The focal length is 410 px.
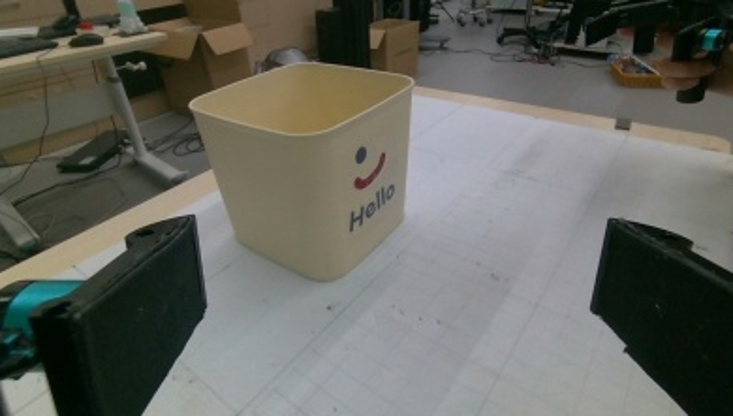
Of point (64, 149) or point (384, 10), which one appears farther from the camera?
point (384, 10)

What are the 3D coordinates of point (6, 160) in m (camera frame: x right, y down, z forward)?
(-1.801, -0.235, 1.983)

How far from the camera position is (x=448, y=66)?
2.945m

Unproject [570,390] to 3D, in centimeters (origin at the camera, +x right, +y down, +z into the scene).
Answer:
(13.4, 12.0, 26.8)

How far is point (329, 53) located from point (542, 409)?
2.832 meters

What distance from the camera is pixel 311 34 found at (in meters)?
2.950

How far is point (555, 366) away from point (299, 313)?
0.634 feet

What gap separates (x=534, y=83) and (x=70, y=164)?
8.657ft

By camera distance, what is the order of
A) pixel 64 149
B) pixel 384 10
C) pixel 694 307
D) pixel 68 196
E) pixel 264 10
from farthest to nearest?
pixel 384 10 → pixel 264 10 → pixel 64 149 → pixel 68 196 → pixel 694 307

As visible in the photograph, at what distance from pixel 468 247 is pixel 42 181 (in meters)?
2.212

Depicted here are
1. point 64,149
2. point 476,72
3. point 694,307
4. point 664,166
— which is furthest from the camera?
point 476,72

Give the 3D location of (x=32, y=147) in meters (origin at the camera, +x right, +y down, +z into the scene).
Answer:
(-1.711, -0.308, 2.036)

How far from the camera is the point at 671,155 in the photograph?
529 millimetres

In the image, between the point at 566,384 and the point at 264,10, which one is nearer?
the point at 566,384

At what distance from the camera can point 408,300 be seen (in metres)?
0.340

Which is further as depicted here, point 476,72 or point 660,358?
point 476,72

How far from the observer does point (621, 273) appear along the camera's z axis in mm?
89

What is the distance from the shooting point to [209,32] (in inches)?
78.63

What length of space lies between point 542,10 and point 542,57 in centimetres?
53.6

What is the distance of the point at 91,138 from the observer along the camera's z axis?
2.222m

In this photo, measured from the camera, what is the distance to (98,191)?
5.883 feet

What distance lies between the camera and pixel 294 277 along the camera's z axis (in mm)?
368

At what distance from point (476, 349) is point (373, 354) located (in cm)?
7.6
